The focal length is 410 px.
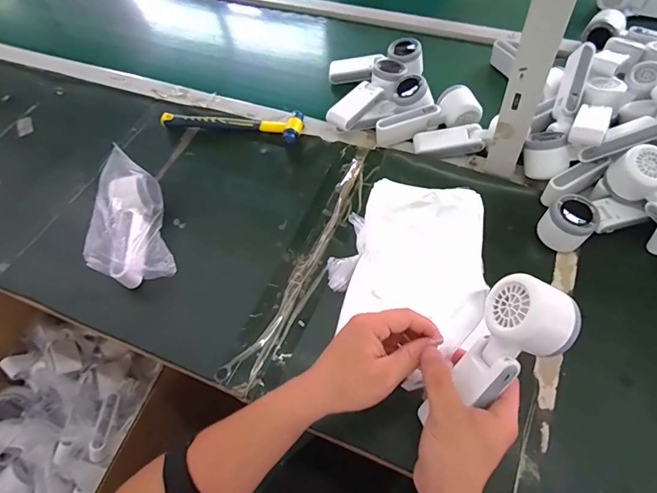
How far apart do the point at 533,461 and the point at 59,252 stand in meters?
0.683

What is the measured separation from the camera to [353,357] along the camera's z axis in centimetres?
34.4

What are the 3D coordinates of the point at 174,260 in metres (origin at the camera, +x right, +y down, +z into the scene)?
(-0.217, 0.020, 0.605)

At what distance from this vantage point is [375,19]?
2.764ft

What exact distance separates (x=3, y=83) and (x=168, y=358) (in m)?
0.726

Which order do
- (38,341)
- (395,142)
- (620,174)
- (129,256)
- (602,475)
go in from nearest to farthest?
(602,475)
(620,174)
(129,256)
(395,142)
(38,341)

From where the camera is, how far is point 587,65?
565mm

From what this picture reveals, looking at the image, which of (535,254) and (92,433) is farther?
(92,433)

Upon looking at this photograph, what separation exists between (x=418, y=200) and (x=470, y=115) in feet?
0.679

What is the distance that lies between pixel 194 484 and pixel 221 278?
280 mm

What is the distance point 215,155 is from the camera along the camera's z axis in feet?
2.288

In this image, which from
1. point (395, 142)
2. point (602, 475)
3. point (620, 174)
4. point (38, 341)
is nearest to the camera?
point (602, 475)

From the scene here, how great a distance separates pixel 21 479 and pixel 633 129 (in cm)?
106.5

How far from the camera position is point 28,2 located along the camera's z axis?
1250 millimetres

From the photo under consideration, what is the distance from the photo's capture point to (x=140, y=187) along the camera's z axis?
1.963ft

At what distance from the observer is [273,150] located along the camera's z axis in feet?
2.253

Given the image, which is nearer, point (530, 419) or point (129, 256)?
point (530, 419)

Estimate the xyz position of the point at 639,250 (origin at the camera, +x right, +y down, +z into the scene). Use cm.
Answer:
(41.2, 0.5, 51.6)

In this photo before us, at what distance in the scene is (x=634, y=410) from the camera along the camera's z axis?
0.417m

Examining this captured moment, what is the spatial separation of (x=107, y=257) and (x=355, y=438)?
0.400 meters

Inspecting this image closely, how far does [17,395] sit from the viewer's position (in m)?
0.800

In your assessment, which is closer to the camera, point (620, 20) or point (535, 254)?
point (535, 254)

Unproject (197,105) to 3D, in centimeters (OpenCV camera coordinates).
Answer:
(-23.7, -25.6, 77.1)
